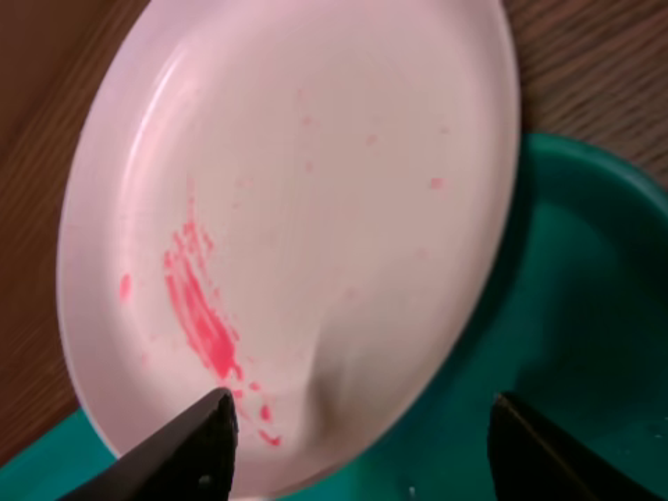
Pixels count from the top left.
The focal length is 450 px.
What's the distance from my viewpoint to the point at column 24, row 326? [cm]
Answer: 26.9 cm.
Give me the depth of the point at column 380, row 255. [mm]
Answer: 133 mm.
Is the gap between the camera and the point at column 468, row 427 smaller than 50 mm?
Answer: No.
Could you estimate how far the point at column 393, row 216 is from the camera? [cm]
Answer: 13.2 cm.
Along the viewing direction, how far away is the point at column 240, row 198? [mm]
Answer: 159 mm.
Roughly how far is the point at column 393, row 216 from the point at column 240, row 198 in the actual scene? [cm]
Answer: 5.7 cm.
